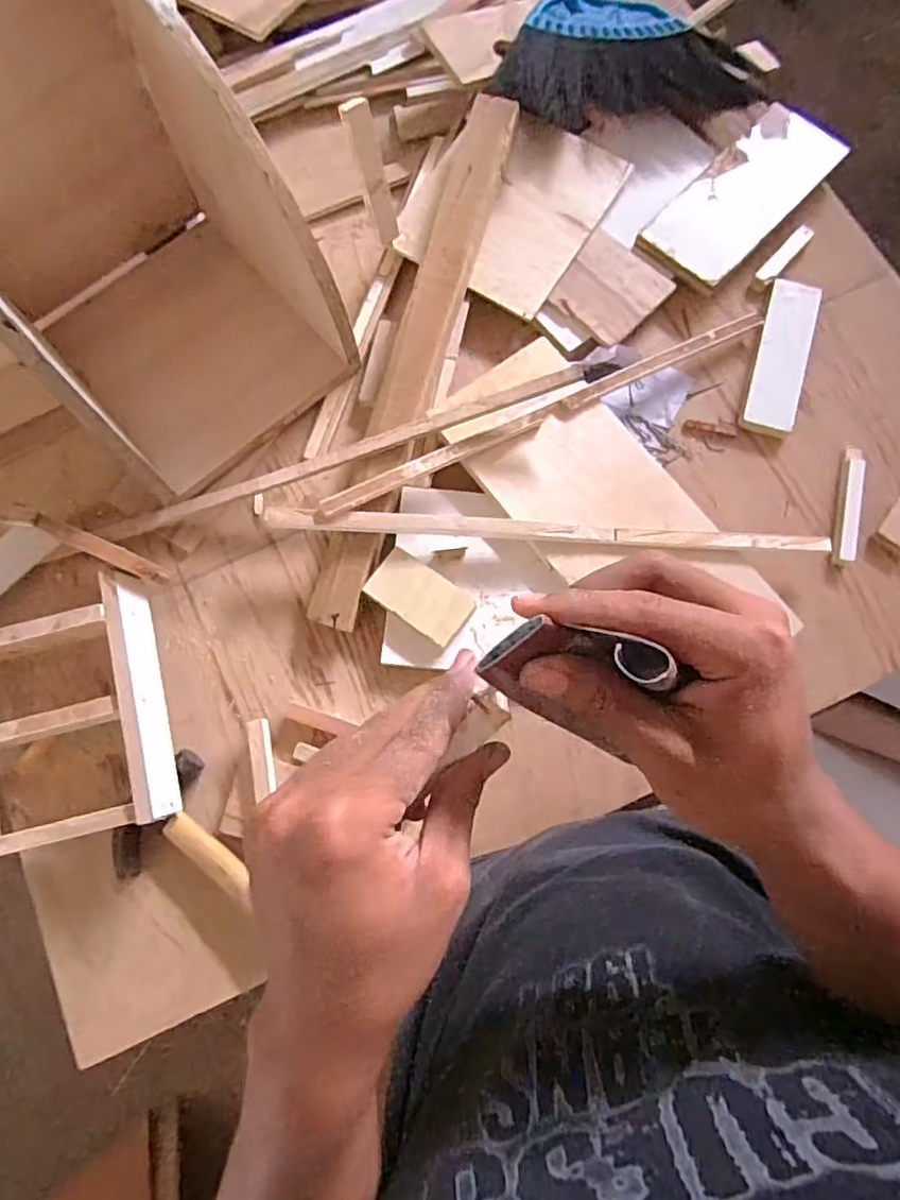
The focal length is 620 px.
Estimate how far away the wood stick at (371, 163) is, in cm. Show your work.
Edge pixels: (349, 100), (392, 244)
True size ≈ 17.0 cm
Size in the image = √((392 - 349)² + (244 - 100)²) = 150 px
Distance from the camera = focal length × true size / size in the image = 620 × 17.0 / 150 = 70.3 cm
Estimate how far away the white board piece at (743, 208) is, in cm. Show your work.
Edge pixels: (814, 123), (672, 267)
True size ≈ 24.8 cm
Size in the image = √((814 - 672)² + (267 - 123)²) = 202 px
Distance from the camera = focal length × true size / size in the image = 620 × 24.8 / 202 = 76.1 cm
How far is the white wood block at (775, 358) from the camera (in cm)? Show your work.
Edge pixels: (801, 283), (764, 433)
True size ≈ 18.2 cm
Size in the image = √((801 - 764)² + (433 - 283)²) = 154 px
Distance from the camera = focal length × true size / size in the image = 620 × 18.2 / 154 = 73.3 cm
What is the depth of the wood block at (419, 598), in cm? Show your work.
Edge pixels: (377, 567), (466, 626)
True size ≈ 11.3 cm
Size in the image = √((466 - 377)² + (626 - 567)²) = 107 px
Distance from the camera = focal length × true size / size in the image = 620 × 11.3 / 107 = 65.5 cm
